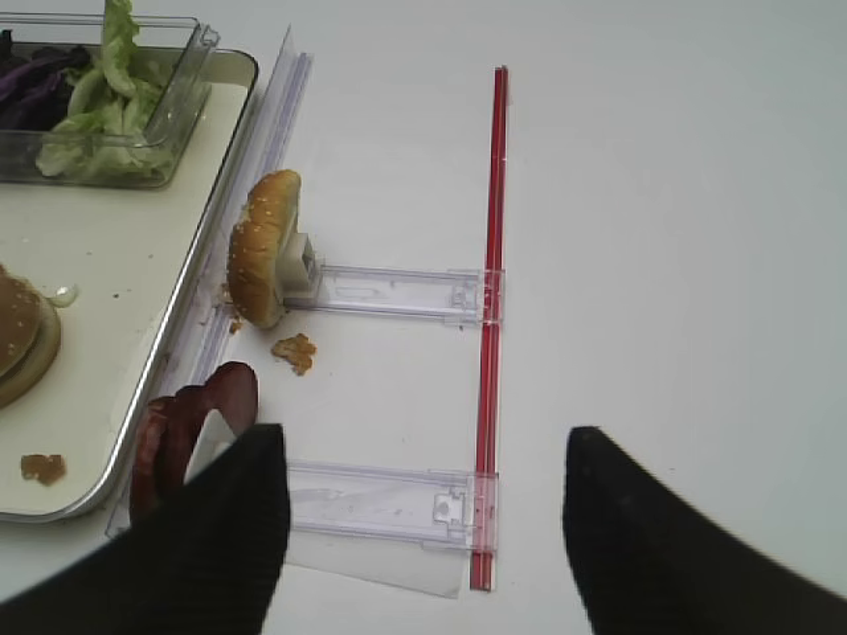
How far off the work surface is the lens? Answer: 13.0 in
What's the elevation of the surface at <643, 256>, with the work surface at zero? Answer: 0.0 in
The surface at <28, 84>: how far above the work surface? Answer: 1.4 in
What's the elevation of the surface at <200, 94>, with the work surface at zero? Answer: 0.6 in
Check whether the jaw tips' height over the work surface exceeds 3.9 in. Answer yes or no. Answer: Yes
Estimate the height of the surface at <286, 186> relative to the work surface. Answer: 3.0 in
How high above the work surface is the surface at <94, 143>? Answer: 1.5 in
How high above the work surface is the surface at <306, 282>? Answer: 0.8 in
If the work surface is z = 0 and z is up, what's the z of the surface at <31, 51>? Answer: 1.1 in
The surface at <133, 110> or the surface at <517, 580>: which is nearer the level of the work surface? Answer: The surface at <517, 580>
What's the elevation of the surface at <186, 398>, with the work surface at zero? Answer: 2.1 in
